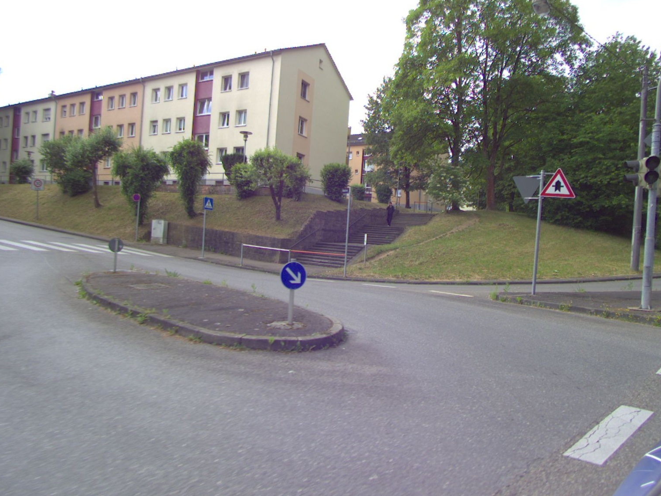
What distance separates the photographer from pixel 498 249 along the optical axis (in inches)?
955

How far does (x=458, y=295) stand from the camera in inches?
476

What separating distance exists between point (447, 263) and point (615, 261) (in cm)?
942

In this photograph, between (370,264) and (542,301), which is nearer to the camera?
(542,301)

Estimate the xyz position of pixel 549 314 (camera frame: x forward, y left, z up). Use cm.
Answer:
(911, -454, -131)

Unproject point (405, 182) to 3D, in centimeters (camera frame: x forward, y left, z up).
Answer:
(5463, -961, 796)

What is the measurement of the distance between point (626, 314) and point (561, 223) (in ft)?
83.7

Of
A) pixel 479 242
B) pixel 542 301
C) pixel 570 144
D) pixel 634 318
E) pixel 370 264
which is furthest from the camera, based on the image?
pixel 570 144

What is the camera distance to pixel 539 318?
8.53m

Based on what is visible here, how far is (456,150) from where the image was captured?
112 feet

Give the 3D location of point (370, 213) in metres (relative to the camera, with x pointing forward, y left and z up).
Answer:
(30.78, -2.91, 2.35)

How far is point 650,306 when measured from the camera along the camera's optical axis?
30.0ft

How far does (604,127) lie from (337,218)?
18438 millimetres

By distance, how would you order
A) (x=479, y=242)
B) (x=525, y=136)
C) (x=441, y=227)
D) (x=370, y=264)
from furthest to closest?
(x=525, y=136) → (x=441, y=227) → (x=479, y=242) → (x=370, y=264)

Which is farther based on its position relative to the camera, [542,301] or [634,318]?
[542,301]

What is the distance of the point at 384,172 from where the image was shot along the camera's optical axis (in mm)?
52072

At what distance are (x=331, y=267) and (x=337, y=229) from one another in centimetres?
656

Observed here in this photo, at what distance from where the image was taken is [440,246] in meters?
23.4

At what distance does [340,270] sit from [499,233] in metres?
12.2

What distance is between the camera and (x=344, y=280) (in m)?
16.3

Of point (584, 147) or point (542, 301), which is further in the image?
point (584, 147)

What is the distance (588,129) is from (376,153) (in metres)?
29.2

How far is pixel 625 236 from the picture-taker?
98.9 ft
